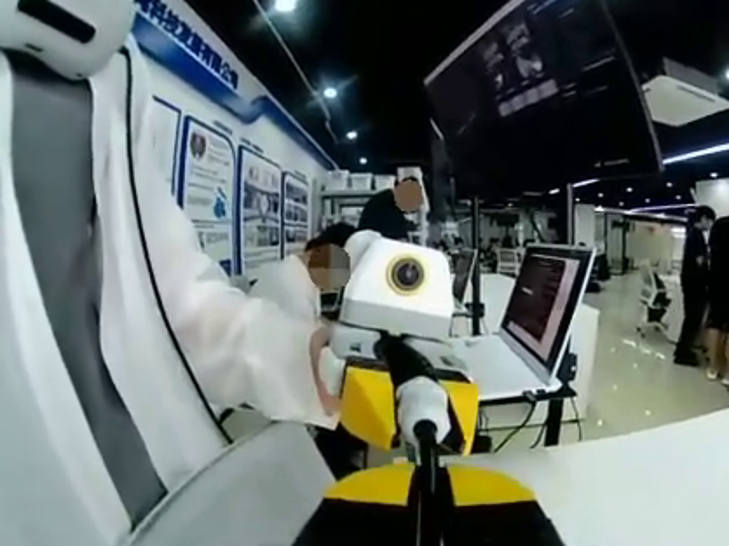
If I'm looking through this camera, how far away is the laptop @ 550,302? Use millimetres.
about 621 mm

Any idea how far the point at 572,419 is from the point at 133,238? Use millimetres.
about 2370 mm

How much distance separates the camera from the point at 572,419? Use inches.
about 73.8 in

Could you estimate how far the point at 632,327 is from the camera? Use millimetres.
about 3740 mm

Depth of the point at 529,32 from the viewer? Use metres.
about 0.470 m

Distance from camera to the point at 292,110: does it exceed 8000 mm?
no

